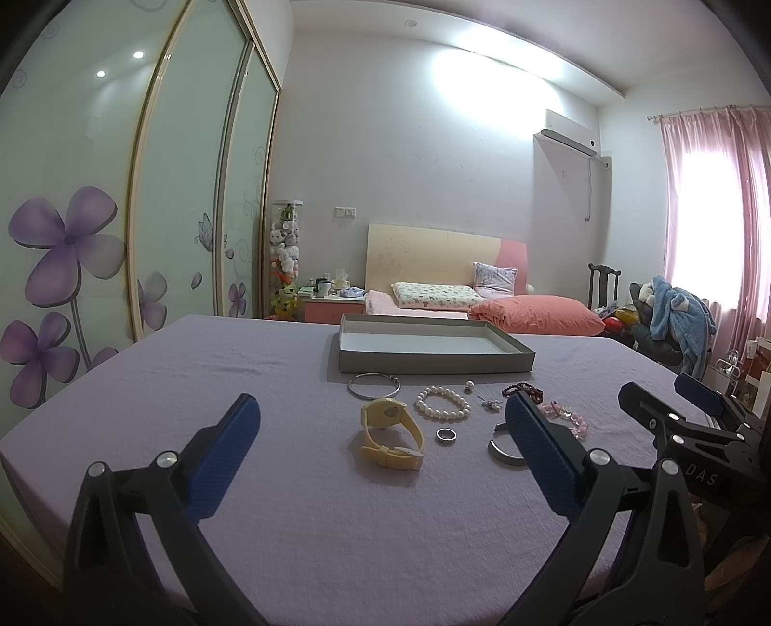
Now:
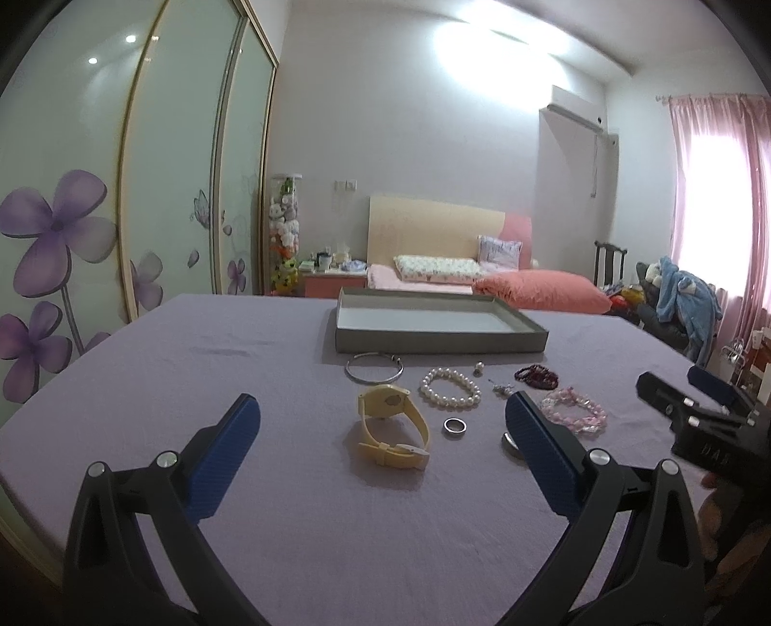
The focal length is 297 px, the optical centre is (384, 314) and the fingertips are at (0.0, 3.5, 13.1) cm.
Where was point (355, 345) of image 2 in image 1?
[356, 366]
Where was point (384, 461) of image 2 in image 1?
[385, 462]
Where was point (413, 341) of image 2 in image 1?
[410, 362]
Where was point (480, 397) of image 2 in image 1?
[469, 411]
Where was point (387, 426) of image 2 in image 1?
[386, 434]
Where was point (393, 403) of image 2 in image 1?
[392, 414]
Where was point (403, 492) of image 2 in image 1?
[401, 488]
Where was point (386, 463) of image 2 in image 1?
[386, 465]
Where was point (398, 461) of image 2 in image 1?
[397, 462]
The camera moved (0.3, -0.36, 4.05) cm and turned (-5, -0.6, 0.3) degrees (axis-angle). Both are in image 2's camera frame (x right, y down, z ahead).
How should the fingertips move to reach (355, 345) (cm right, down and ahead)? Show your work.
In image 1: (356, 366)
Lens distortion: small
With the camera's turn undone = (356, 366) rotated by (5, 0.6, -0.3) degrees = (360, 340)
Disparity in x = 360 - 355 = 5 px, too small to triangulate
Depth: about 38.6 cm
Right of the camera = (x - centre x) * depth / focal length = (355 - 384) * 38.6 / 297 = -3.8 cm
Down from the camera = (y - centre y) * depth / focal length = (345 - 314) * 38.6 / 297 = 4.0 cm
Offset = (right, down, depth) - fingertips = (-3.8, 4.0, 38.6) - (0.0, 3.5, 13.1) = (-3.8, 0.5, 25.5) cm
Between the fingers? no
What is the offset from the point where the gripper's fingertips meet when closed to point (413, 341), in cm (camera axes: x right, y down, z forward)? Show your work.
In image 1: (410, 362)
Lens distortion: small
With the camera's turn undone = (410, 362) rotated by (5, 0.6, -0.3) degrees = (413, 336)
Disparity in y = 336 - 341 = -5 px, too small to triangulate
Depth: about 39.1 cm
Right of the camera = (x - centre x) * depth / focal length = (413 - 384) * 39.1 / 297 = 3.8 cm
Down from the camera = (y - centre y) * depth / focal length = (341 - 314) * 39.1 / 297 = 3.6 cm
Offset = (right, down, depth) - fingertips = (3.8, 3.6, 39.1) - (0.0, 3.5, 13.1) = (3.8, 0.1, 26.0) cm
Between the fingers? no
